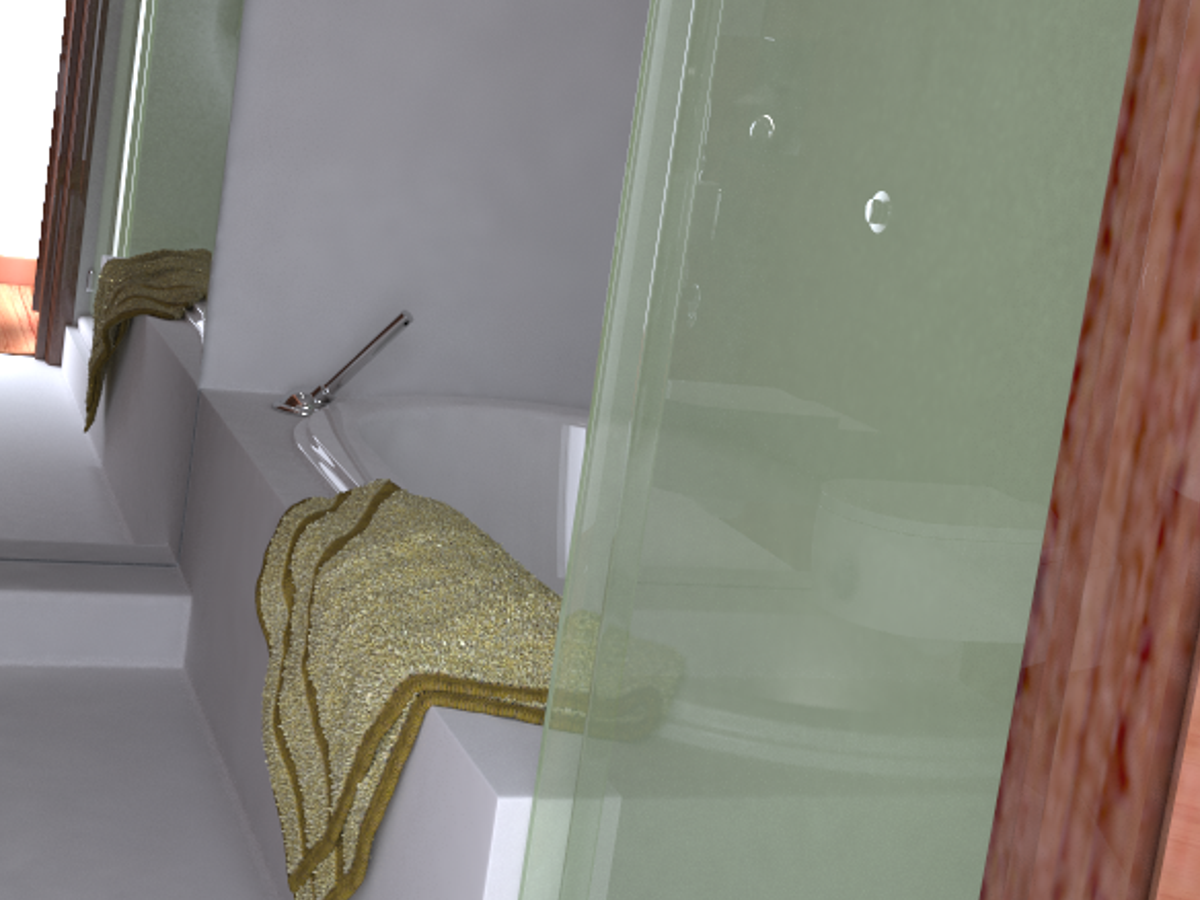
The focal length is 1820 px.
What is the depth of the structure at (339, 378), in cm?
316.2
